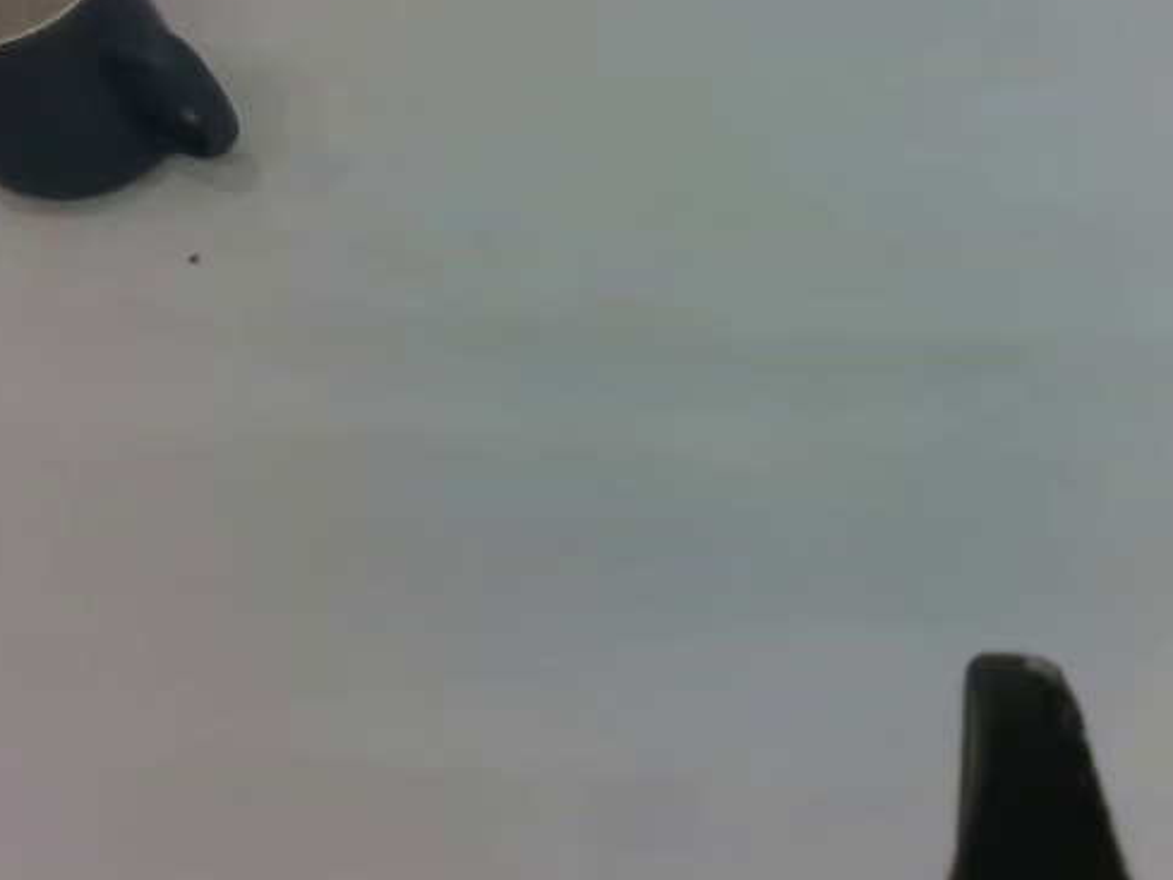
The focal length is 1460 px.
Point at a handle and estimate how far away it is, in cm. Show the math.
Location: (178, 104)
Edges: (129, 39), (219, 154)
Span in the image = √((219 - 129)² + (154 - 39)²) = 146 px
Physical span ≈ 5.7 cm
Depth = focal length × physical span / span in the image = 1460 × 5.7 / 146 = 57.0 cm
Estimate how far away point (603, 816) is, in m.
0.458
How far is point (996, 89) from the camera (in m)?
0.613
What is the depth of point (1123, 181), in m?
0.587
